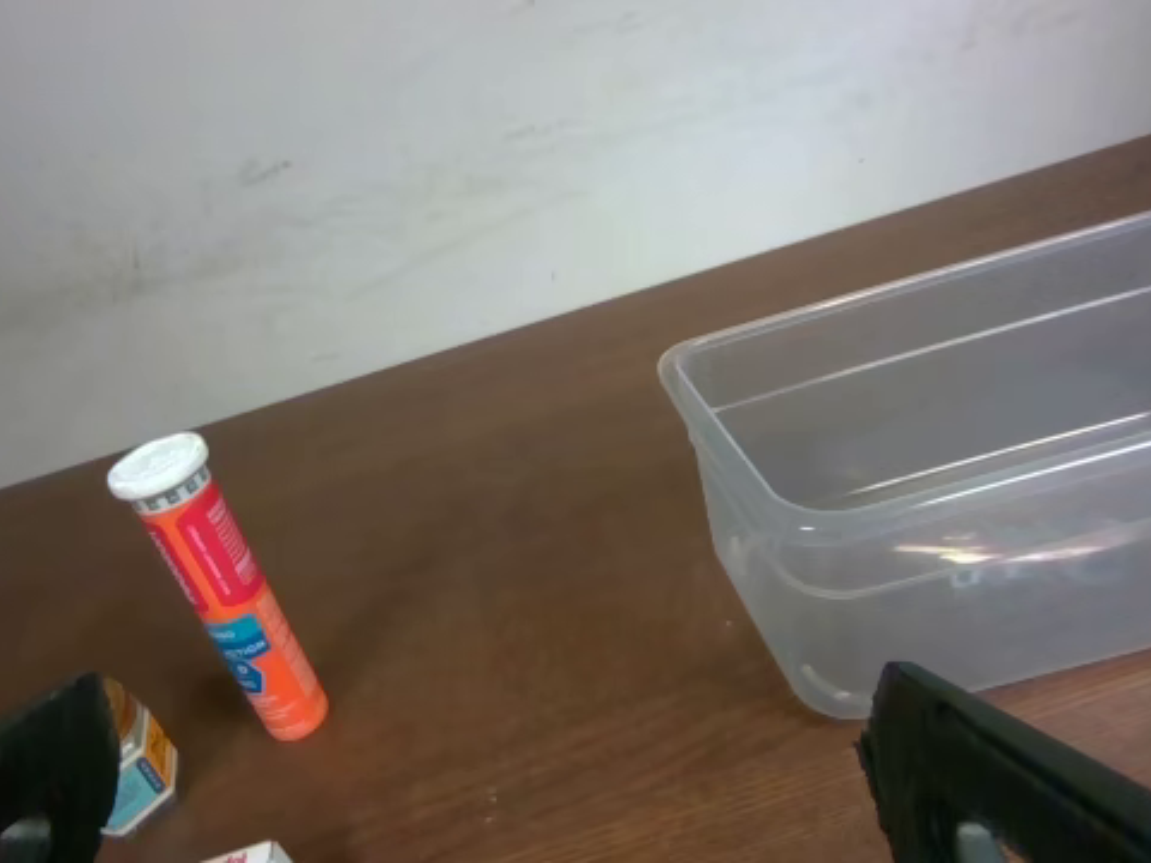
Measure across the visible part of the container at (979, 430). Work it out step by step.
Real size: about 15.6 cm
Edges: (958, 267), (1066, 665)
Size in the image = sqrt((1066 - 958)^2 + (665 - 267)^2) = 412 px
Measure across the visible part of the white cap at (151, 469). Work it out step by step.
Real size: about 3.4 cm
Edges: (110, 490), (204, 443)
Size in the image = sqrt((204 - 110)^2 + (490 - 443)^2) = 105 px
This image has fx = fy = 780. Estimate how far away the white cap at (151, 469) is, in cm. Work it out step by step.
Depth = focal length * real size / size in the image = 780 * 3.4 / 105 = 25.3 cm
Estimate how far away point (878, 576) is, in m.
0.223
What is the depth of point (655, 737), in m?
0.283
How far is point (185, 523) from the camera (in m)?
0.263
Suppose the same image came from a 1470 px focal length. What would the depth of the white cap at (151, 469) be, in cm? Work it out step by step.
Depth = focal length * real size / size in the image = 1470 * 3.4 / 105 = 47.6 cm
